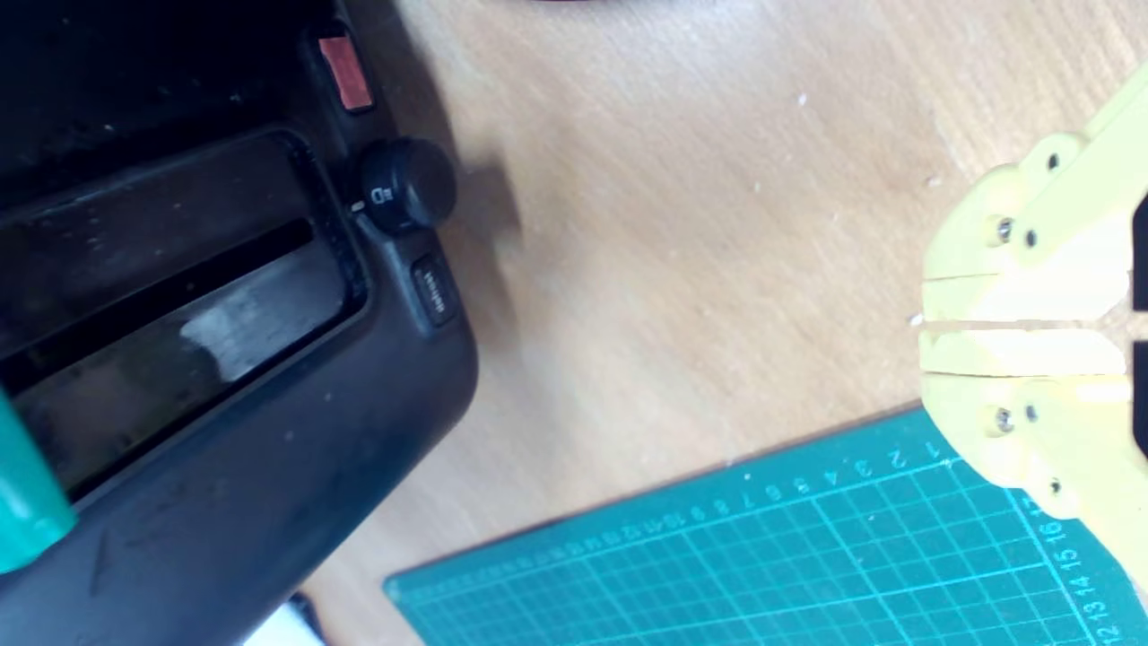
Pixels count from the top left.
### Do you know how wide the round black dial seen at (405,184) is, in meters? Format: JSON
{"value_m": 0.034}

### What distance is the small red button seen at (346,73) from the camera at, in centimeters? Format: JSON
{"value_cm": 22.7}

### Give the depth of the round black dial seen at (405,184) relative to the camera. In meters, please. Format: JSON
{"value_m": 0.227}

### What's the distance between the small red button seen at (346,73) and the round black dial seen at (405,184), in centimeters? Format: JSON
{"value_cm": 4.2}

